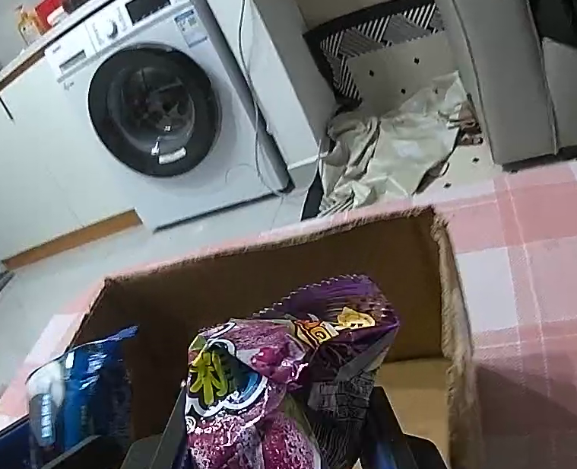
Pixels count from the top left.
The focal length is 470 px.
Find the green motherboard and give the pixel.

green motherboard not visible

Need to know the nearer one: the spot at (380, 37) or the spot at (520, 395).

the spot at (520, 395)

From the camera, how far is the spot at (328, 184)? Answer in mm. A rough figure will do. Don't use digits.

one thousand seven hundred fourteen millimetres

Tell me the distance from the viewpoint to the purple snack bag at (268, 438). Answer in mm. A rough figure will do. Don't use digits.

eighty-six millimetres

